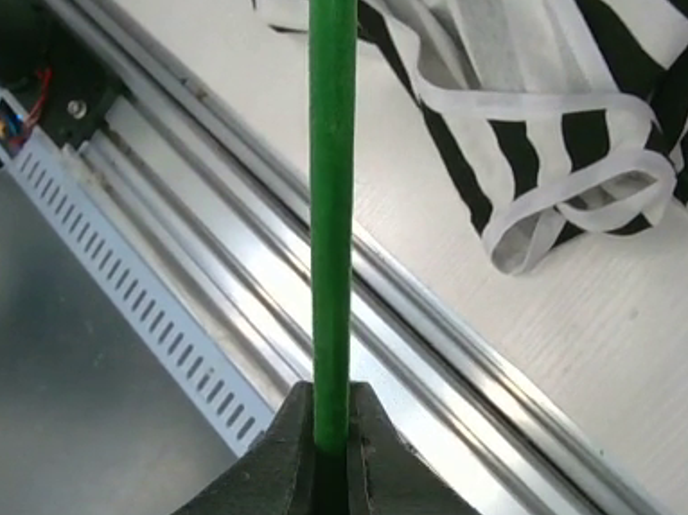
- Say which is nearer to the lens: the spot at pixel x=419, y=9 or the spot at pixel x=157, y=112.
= spot at pixel x=419, y=9
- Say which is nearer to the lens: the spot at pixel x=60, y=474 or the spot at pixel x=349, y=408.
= spot at pixel x=349, y=408
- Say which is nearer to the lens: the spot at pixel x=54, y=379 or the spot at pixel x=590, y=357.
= spot at pixel x=590, y=357
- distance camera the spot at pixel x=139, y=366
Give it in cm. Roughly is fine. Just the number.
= 48
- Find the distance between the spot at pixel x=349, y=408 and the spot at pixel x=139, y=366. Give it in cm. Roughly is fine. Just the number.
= 40
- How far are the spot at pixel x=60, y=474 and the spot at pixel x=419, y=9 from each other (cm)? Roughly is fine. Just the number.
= 40
